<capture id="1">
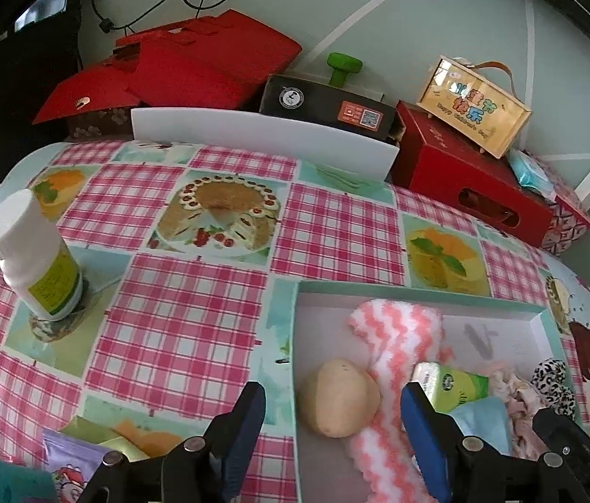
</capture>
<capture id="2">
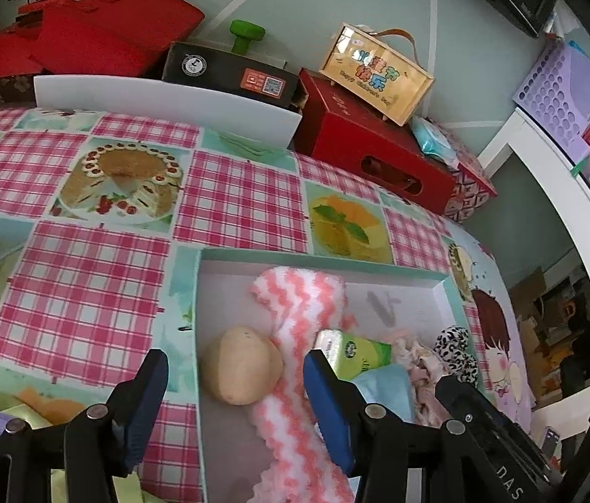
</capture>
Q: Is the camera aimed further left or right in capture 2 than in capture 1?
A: right
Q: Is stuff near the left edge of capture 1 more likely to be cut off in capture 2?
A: yes
